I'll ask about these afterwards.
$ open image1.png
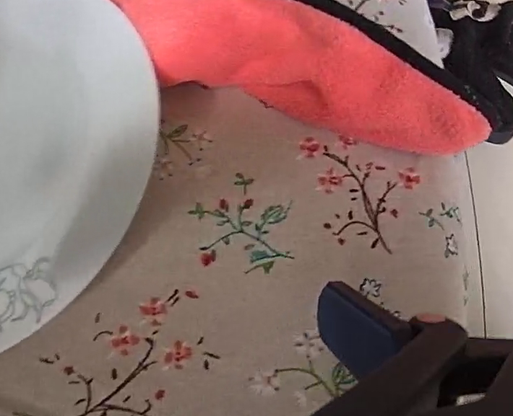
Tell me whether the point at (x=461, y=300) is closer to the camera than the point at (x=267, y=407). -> No.
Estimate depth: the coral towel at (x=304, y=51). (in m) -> 0.214 metres.
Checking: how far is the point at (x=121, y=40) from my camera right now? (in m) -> 0.219 metres.
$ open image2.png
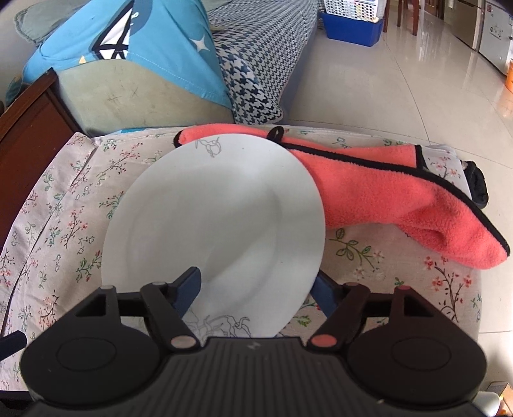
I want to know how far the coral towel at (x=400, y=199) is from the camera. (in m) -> 0.147 metres.
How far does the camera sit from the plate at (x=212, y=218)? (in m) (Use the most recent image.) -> 0.202 metres.
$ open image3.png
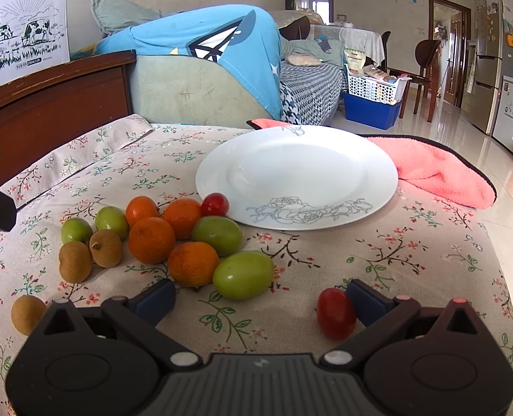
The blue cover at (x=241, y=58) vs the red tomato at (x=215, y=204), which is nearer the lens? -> The red tomato.
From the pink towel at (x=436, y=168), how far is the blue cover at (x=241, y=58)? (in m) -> 0.345 metres.
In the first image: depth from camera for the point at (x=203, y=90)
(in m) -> 0.252 metres.
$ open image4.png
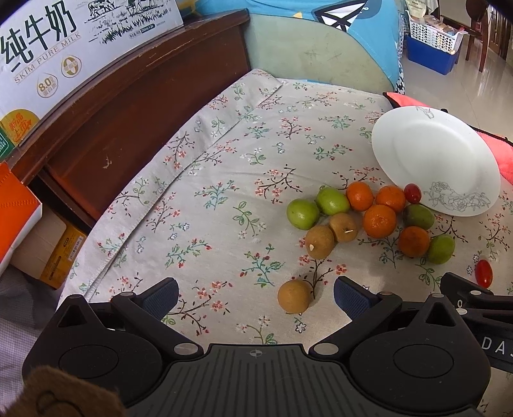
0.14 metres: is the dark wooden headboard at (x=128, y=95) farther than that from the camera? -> Yes.
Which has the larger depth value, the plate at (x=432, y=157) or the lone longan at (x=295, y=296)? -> The plate.
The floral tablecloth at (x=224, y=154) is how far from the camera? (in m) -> 0.341 metres.
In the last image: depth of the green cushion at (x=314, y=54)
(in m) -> 0.389 metres.
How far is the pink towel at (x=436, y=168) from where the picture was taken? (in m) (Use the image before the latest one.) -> 0.246 metres.
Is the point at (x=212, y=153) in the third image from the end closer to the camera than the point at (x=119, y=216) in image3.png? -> No.
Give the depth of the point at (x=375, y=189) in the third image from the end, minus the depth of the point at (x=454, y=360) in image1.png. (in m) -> 0.070 metres.
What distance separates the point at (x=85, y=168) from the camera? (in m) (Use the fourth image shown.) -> 0.237 metres.
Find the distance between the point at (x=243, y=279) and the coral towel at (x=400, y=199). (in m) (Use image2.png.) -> 0.128 metres.
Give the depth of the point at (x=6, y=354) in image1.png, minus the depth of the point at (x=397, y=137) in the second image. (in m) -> -0.483 metres.
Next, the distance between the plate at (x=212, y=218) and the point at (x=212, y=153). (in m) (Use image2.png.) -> 0.068 metres.
